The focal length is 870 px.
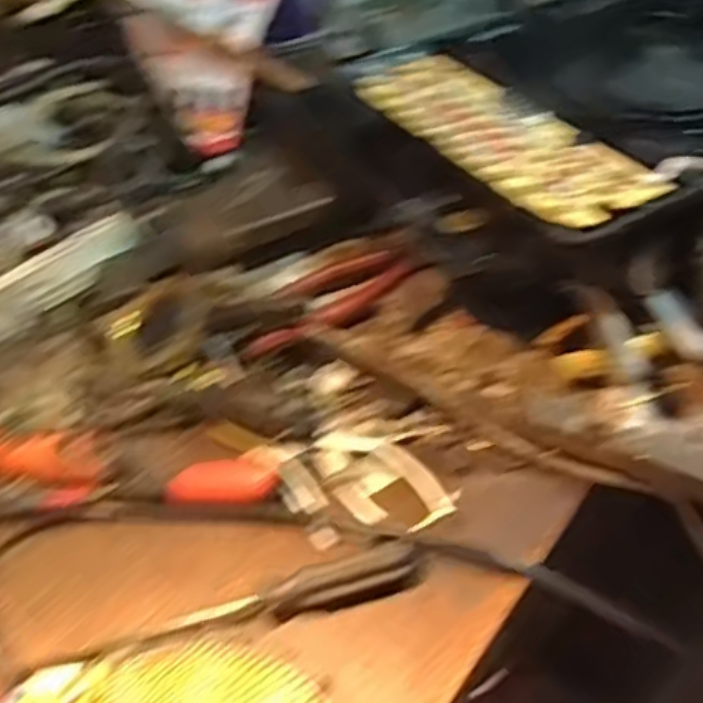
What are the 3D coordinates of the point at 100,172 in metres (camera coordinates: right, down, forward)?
(-0.189, -0.143, 0.720)

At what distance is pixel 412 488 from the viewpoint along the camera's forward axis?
496 mm

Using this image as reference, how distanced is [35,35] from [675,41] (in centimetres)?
53.7

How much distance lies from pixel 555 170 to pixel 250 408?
0.235 m

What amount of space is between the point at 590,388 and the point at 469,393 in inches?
2.82

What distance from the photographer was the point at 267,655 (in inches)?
17.43

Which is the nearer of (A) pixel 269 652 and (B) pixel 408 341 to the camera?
(A) pixel 269 652

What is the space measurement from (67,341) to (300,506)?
233 mm

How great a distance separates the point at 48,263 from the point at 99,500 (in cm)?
20.5

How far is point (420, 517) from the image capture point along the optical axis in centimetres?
48.5

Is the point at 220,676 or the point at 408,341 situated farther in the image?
the point at 408,341

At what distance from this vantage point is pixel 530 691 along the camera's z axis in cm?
109.6

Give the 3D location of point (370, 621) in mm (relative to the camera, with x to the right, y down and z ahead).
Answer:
(13, 130, 450)

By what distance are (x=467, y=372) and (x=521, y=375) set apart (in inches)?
1.55

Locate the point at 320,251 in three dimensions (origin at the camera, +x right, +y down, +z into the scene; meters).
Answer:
(-0.019, -0.073, 0.630)

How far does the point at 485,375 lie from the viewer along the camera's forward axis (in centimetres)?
51.8

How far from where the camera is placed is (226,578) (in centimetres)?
50.0

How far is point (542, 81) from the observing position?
61.7 centimetres

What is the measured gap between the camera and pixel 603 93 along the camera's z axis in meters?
0.622

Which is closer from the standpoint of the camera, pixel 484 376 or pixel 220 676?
pixel 220 676

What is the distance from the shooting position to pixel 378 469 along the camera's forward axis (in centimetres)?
51.3
